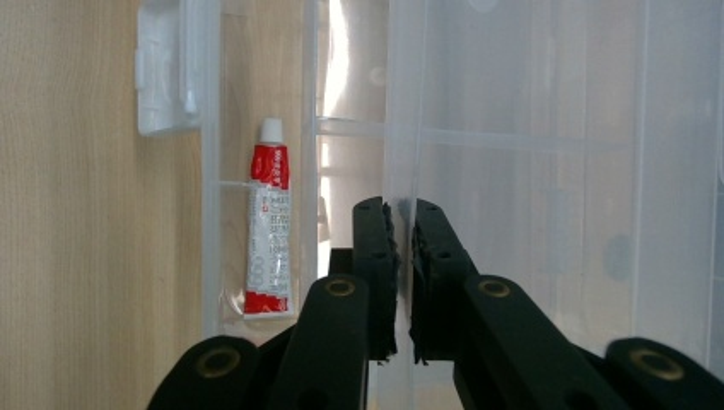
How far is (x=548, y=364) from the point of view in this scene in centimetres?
5.4

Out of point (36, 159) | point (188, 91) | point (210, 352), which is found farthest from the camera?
point (36, 159)

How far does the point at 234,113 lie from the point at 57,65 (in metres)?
0.103

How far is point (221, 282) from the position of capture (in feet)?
0.820

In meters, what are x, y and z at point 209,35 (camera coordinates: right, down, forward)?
(-0.066, -0.073, 0.159)

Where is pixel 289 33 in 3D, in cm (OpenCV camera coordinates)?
(-5.2, -12.3, 26.6)

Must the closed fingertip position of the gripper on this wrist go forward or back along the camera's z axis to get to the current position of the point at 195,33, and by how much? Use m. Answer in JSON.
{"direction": "forward", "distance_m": 0.046}

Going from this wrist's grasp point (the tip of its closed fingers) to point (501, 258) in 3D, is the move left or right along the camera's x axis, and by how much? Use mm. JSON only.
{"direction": "right", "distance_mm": 65}

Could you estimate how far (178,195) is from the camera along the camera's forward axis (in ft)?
0.796

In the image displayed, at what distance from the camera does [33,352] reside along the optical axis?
0.217 metres

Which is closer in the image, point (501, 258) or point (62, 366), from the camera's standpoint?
point (501, 258)

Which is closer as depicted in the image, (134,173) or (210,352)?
(210,352)

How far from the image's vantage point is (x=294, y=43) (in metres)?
0.268

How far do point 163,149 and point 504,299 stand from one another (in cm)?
23.7

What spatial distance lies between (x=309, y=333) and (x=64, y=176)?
238 mm

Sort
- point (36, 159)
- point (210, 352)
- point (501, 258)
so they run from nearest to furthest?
1. point (210, 352)
2. point (501, 258)
3. point (36, 159)

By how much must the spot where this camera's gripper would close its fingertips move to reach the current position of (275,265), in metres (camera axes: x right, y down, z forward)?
(-0.066, 0.035, 0.137)

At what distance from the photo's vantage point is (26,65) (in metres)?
0.216

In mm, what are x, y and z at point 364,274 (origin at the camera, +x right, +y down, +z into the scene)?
(1, 15, 80)

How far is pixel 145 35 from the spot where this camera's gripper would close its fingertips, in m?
0.170

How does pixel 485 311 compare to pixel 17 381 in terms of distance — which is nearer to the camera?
pixel 485 311

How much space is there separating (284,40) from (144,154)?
0.404 feet

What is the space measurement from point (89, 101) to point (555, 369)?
10.82 inches

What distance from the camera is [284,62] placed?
10.43 inches

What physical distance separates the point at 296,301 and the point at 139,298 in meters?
0.100

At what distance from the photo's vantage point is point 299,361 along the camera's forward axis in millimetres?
55

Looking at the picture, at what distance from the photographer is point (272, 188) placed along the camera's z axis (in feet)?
0.803
